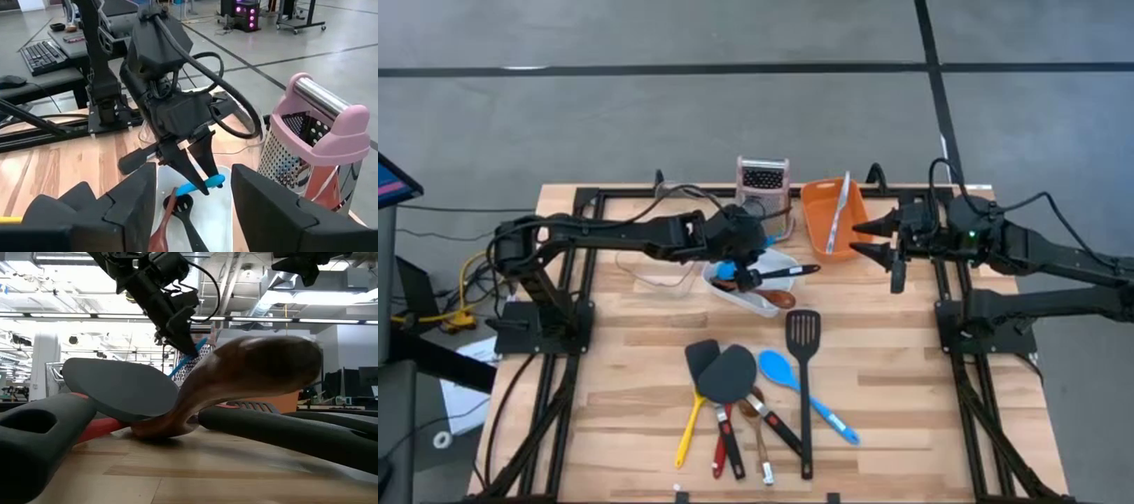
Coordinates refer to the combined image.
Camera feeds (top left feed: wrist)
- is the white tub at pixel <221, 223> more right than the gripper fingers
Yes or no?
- yes
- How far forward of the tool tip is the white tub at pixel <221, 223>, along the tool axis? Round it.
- 27cm forward.
